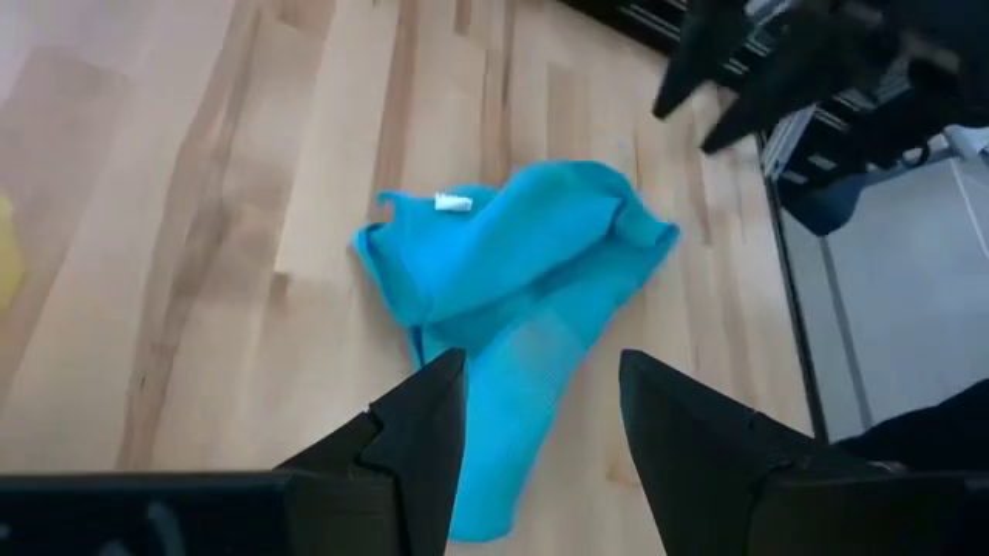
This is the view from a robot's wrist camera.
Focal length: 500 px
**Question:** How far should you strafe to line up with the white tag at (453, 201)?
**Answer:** Left: 3.9cm

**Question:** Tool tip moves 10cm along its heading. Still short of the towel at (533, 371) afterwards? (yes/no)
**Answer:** Yes

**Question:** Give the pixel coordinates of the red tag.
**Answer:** I'd need a view that shows the red tag, and this one doesn't.

